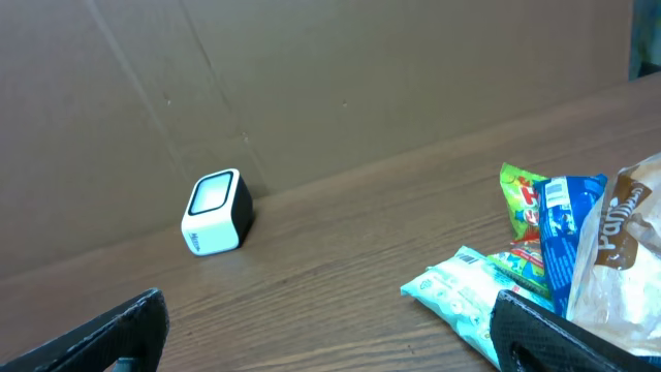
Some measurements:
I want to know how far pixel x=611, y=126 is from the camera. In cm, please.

45.5

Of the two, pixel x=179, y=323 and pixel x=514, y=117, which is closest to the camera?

pixel x=179, y=323

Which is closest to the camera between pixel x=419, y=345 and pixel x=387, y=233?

pixel x=419, y=345

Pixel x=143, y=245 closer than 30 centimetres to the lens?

No.

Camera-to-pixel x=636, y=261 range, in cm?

16.1

